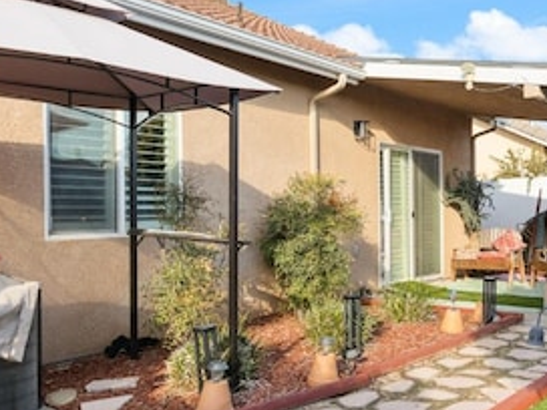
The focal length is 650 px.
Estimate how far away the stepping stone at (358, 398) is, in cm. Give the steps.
Edge pixels: (339, 404), (378, 392)
Actual span ~ 31.0 cm
Span in pixels = sqrt((378 - 339)**2 + (404 - 392)**2) = 41 px
Distance = focal length * actual span / span in pixels = 650 * 31.0 / 41 = 491.5 cm
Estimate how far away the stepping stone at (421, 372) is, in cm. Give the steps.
Edge pixels: (405, 372), (443, 372)
Actual span ~ 33.5 cm
Span in pixels = 443 - 405 = 38 px
Distance = focal length * actual span / span in pixels = 650 * 33.5 / 38 = 573.0 cm
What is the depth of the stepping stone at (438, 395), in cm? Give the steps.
Edge pixels: (417, 395), (459, 395)
Actual span ~ 33.1 cm
Span in pixels = 459 - 417 = 42 px
Distance = focal length * actual span / span in pixels = 650 * 33.1 / 42 = 512.3 cm
